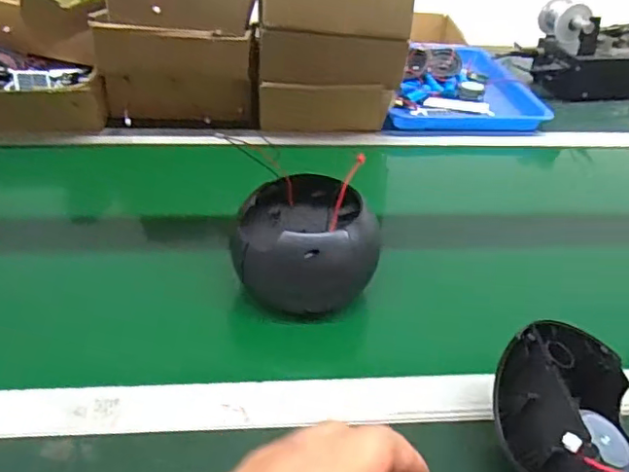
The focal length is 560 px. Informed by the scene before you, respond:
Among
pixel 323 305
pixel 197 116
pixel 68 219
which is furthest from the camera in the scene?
pixel 68 219

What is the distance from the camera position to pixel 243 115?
757 mm

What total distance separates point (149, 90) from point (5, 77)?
0.225 meters

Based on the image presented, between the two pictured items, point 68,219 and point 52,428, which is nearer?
point 52,428

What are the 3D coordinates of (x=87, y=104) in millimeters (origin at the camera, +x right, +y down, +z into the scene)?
(-289, -167, 715)

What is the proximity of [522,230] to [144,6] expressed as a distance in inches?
31.98

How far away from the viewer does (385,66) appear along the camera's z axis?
729mm

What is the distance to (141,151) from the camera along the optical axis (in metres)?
0.795

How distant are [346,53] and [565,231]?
1.986 feet

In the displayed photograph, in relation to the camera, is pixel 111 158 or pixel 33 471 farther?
pixel 111 158

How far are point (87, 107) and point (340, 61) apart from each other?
0.329 meters

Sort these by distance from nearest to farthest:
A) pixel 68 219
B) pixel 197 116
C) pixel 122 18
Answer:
pixel 122 18 < pixel 197 116 < pixel 68 219

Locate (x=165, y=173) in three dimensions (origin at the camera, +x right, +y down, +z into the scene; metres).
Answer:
(-0.215, -0.090, 0.812)

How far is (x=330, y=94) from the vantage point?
75.3cm

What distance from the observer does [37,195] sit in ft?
2.686

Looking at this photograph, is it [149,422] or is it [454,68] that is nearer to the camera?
[149,422]

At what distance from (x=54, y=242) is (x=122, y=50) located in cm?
33.5

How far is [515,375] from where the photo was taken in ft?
1.215

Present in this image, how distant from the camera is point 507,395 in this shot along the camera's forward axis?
370 millimetres

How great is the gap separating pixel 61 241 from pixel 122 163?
164 mm

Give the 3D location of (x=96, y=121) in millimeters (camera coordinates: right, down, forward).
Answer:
(-285, -150, 735)

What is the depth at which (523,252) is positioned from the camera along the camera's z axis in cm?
114.1

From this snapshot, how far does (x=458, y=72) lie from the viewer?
929mm
